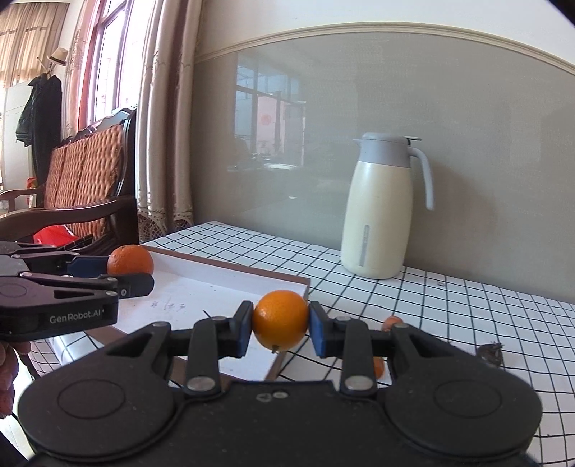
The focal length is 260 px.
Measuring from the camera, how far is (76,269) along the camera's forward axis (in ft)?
0.560

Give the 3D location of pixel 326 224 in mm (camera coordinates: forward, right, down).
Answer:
(652, 111, -48)

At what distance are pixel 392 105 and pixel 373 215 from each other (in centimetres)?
27.0

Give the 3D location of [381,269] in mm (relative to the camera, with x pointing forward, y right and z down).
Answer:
(479, 188, 49)

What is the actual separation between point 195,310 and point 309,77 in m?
0.582

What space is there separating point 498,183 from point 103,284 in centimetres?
65.3

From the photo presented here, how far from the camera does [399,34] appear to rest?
16.79 inches

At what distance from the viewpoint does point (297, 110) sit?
2.010 feet

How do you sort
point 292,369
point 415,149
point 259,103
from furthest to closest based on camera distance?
point 259,103
point 415,149
point 292,369

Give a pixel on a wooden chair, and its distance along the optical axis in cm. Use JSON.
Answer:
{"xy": [83, 186], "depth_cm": 99.8}

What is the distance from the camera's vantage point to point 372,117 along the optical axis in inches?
20.73

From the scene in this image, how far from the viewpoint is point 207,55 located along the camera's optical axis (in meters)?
0.698

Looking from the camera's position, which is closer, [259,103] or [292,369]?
[292,369]

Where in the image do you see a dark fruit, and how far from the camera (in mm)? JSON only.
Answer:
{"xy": [489, 352], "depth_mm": 243}

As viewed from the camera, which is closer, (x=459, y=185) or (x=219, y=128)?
(x=459, y=185)

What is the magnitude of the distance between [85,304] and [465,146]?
0.635 m

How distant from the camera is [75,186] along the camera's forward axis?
3.532 ft

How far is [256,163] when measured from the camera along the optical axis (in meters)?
0.713

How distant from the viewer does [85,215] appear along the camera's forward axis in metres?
0.677
